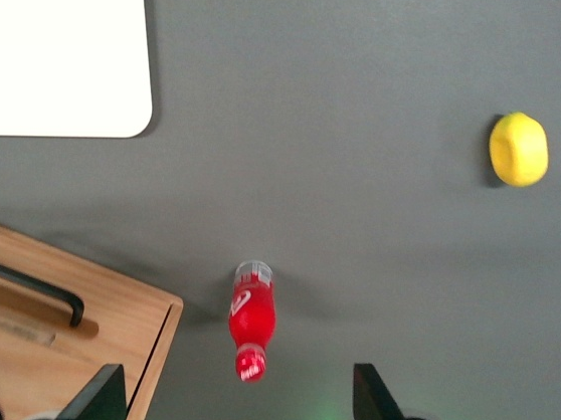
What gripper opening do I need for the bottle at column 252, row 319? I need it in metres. 0.049 metres.
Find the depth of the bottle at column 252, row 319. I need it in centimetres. 40.7 centimetres.
